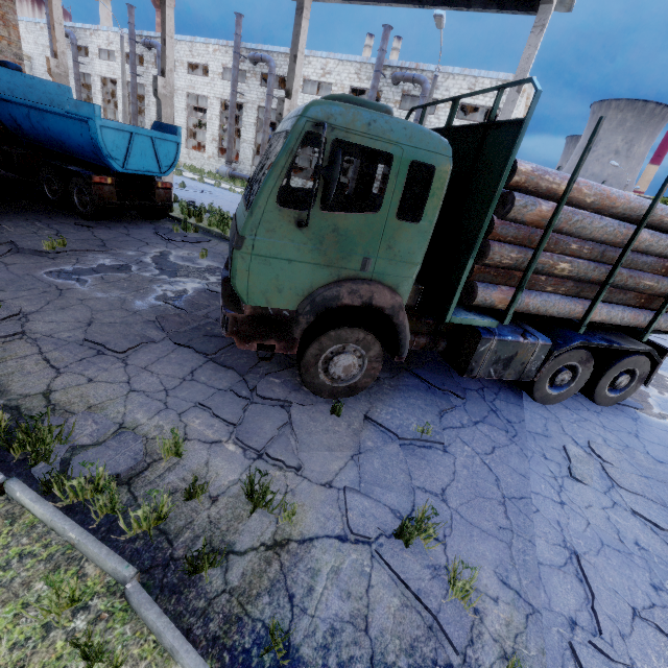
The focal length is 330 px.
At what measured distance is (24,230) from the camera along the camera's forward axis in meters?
8.69

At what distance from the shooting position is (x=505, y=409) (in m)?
5.96

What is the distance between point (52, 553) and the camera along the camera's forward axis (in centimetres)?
259

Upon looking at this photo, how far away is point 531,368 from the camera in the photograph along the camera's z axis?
550 centimetres

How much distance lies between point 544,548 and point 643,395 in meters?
6.71

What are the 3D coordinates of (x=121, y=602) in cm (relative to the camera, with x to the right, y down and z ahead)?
(-154, 195, 242)

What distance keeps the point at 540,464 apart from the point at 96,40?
55.3 meters

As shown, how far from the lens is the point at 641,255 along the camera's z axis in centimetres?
516

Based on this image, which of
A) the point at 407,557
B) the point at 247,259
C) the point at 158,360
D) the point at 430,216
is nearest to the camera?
the point at 407,557

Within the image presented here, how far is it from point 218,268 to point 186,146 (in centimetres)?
3496

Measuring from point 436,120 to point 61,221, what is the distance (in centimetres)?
2549

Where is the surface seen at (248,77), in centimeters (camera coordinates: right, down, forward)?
(-779, -2347, 3059)

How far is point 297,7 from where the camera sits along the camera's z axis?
10.5 meters

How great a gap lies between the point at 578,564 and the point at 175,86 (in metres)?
45.5

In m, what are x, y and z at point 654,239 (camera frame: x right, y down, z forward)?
(4.62, -1.36, 4.81)

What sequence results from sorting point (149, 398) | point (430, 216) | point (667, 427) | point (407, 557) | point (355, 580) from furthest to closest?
point (667, 427), point (149, 398), point (430, 216), point (407, 557), point (355, 580)

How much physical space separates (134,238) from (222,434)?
8674mm

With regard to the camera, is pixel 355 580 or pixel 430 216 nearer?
pixel 355 580

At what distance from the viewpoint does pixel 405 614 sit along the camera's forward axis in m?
2.75

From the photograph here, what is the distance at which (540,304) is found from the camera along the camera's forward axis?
4.85 m

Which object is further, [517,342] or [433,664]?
[517,342]

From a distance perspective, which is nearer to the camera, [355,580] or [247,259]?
[355,580]

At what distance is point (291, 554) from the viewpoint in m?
2.97
